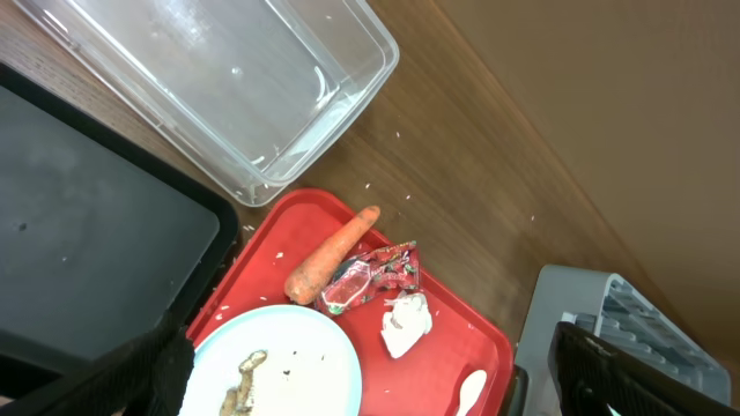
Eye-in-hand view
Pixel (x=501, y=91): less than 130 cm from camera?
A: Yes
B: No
A: Yes
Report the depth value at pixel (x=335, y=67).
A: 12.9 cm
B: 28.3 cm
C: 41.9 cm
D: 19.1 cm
C: 41.9 cm
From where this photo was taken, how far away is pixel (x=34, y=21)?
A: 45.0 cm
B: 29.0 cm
B: 29.0 cm
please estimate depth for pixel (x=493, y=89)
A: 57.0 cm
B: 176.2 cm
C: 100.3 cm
A: 57.0 cm
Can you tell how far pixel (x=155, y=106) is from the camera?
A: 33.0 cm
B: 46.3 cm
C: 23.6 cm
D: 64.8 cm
A: 33.0 cm
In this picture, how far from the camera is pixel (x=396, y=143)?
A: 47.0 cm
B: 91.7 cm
A: 47.0 cm
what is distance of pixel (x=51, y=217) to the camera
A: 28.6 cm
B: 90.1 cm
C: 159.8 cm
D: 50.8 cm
A: 28.6 cm
